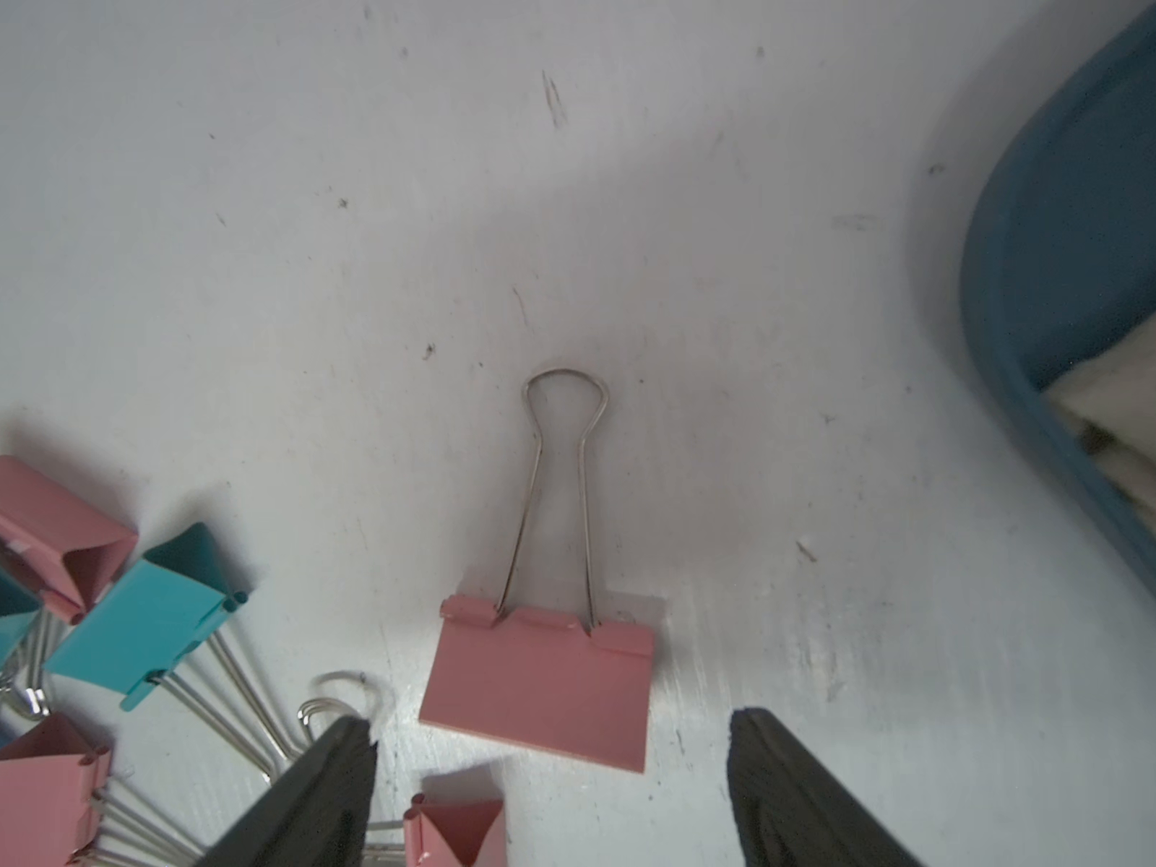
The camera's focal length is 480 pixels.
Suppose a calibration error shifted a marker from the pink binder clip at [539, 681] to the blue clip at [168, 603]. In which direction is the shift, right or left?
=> left
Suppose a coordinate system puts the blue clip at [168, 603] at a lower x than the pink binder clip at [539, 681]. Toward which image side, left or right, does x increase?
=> right
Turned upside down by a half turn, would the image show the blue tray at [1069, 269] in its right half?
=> no
